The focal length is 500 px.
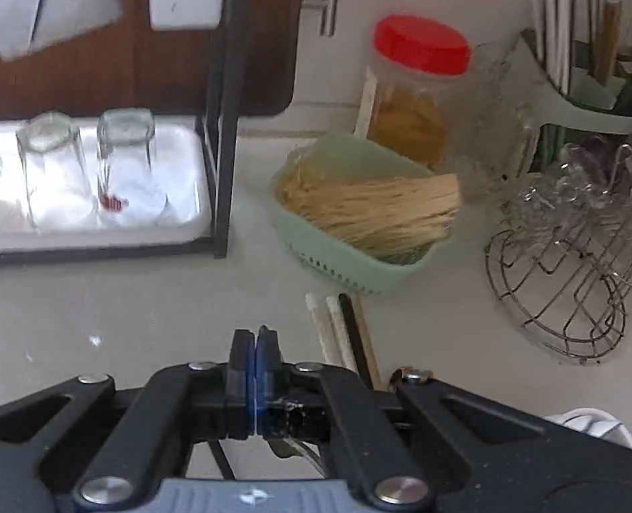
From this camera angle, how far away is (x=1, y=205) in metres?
0.366

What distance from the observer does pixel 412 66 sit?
16.15 inches

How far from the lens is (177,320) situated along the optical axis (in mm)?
364

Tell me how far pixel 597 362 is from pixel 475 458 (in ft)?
1.398

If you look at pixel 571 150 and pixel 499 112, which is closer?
pixel 571 150

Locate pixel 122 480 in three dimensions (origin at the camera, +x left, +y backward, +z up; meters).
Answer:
(0.026, -0.062, -0.032)

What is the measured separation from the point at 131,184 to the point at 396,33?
26.5 centimetres

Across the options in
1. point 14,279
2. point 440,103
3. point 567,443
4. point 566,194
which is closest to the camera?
point 567,443

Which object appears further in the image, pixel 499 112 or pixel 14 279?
pixel 499 112

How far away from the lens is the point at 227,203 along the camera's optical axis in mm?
373

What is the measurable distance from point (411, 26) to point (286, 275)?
254mm

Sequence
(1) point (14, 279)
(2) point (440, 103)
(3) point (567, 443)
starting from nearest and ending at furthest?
1. (3) point (567, 443)
2. (1) point (14, 279)
3. (2) point (440, 103)

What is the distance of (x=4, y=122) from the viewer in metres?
0.342

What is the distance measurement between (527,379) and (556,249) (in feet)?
0.588

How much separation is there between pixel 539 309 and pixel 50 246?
1.434ft

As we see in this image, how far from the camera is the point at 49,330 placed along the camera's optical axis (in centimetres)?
33.1

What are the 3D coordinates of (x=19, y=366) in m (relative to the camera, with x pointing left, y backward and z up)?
(0.208, -0.305, -0.082)

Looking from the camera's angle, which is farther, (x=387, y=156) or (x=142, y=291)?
(x=387, y=156)

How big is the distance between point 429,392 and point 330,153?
1.235 ft

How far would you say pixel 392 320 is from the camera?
0.405 meters

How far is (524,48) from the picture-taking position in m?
0.466

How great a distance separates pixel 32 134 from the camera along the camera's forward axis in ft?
1.126

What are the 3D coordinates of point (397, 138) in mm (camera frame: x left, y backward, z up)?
(-78, -461, 111)
